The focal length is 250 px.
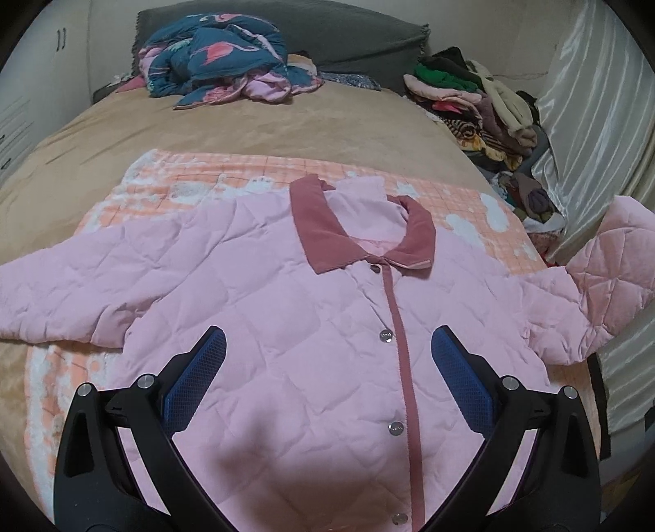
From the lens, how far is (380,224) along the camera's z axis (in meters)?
0.386

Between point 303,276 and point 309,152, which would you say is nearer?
point 303,276

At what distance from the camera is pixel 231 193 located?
1.300 ft

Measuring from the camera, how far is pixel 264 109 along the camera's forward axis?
728mm

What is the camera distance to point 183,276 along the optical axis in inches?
9.74

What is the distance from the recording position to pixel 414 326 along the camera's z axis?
0.276 m

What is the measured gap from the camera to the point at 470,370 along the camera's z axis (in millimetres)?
72

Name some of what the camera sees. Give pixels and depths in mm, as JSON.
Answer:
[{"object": "pink quilted jacket", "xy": [287, 307], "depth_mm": 259}, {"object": "orange checked blanket", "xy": [229, 172], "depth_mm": 434}, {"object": "tan bed", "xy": [229, 123], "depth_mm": 612}]

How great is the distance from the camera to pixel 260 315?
247mm

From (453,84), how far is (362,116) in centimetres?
89.4

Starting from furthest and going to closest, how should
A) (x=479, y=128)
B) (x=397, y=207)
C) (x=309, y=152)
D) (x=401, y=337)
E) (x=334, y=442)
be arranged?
(x=479, y=128), (x=309, y=152), (x=397, y=207), (x=401, y=337), (x=334, y=442)

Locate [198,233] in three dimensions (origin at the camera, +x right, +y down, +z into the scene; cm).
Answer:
(-16.4, -3.5, 29.1)

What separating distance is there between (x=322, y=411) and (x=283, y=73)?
39.30 inches

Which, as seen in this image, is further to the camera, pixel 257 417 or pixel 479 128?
pixel 479 128

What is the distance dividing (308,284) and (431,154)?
68.7 centimetres

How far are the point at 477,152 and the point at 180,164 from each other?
1569mm

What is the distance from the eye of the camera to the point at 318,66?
4.397 feet

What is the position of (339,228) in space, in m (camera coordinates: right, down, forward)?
(0.017, -0.044, 0.340)
